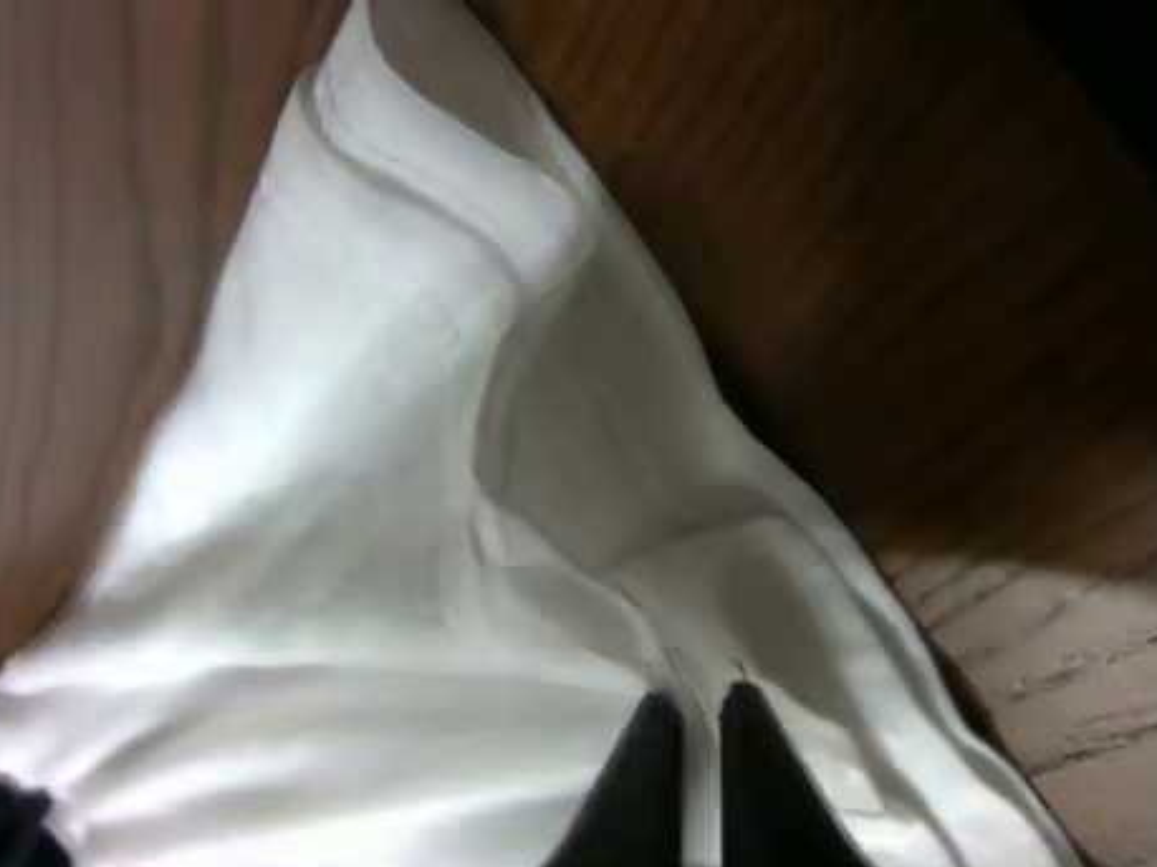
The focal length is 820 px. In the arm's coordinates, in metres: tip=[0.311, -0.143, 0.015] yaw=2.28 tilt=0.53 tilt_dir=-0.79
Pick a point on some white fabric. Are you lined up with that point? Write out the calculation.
White fabric: at (463, 534)
Spot straight below the gripper: (790, 628)
Offset right in the picture ≈ -0.061 m
Offset up in the picture ≈ -0.003 m
Picture right, in the arm's axes = (cos(yaw), sin(yaw)) = (cos(2.28), sin(2.28)) = (-0.651, 0.759)
Picture up, in the arm's axes = (-sin(yaw), cos(yaw)) = (-0.759, -0.651)
Move = offset right × picture right + offset up × picture up = -0.061 × (-0.651, 0.759) + (-0.003) × (-0.759, -0.651) = (0.042, -0.044) m
Target = tip + move = (0.311, -0.143) + (0.042, -0.044) = (0.353, -0.187) m
Distance to move = √(0.042² + (-0.044)²) = 0.061 m
Lined up (within 0.02 m)? 0.061 ≥ 0.02, so no
